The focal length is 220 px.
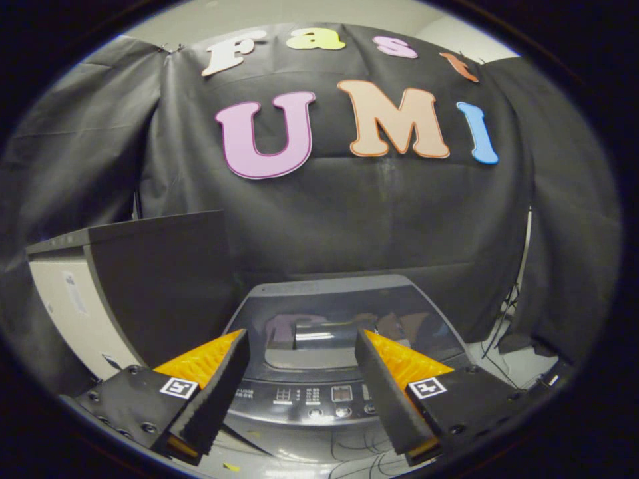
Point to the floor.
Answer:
(504, 362)

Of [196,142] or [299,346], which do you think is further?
[196,142]

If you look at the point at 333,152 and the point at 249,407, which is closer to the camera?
the point at 249,407

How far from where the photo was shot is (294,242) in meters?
0.533

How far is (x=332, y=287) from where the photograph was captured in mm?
437

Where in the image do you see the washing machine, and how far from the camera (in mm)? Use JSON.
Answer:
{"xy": [338, 346], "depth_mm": 274}

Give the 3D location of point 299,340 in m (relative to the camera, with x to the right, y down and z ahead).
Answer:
(-0.028, 0.171, 0.289)

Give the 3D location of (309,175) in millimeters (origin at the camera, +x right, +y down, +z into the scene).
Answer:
(-23, -174, 500)

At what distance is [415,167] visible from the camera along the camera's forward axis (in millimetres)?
499

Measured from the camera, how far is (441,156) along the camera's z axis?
0.492 meters

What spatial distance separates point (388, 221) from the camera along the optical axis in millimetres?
525

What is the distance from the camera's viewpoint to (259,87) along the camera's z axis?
44.8 centimetres

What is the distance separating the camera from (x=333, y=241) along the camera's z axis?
53.4 cm

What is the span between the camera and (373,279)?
1.487 ft

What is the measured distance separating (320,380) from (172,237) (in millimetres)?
269

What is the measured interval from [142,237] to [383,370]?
239 millimetres

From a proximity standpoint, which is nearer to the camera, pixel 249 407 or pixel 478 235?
pixel 249 407

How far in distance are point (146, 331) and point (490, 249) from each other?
0.822 metres

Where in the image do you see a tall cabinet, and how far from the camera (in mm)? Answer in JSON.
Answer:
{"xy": [144, 280], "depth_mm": 164}

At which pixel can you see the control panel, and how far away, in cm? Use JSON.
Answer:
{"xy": [318, 399], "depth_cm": 17.9}

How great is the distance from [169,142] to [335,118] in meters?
0.472
